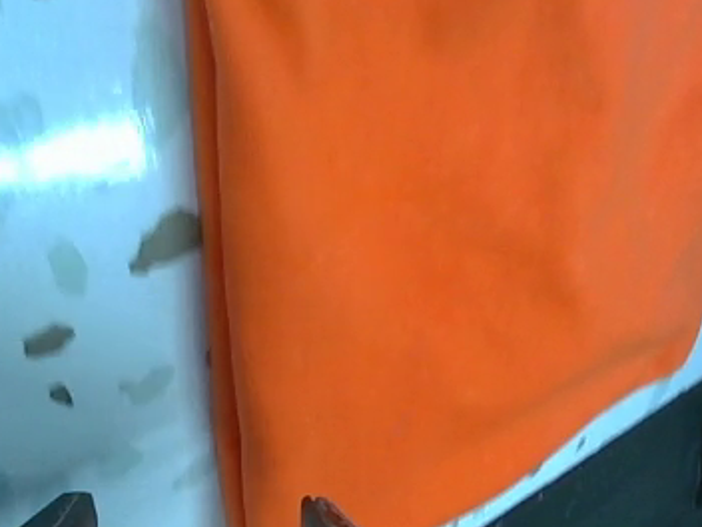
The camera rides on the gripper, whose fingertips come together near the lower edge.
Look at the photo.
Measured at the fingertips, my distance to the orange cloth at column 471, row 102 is 10.7 centimeters.
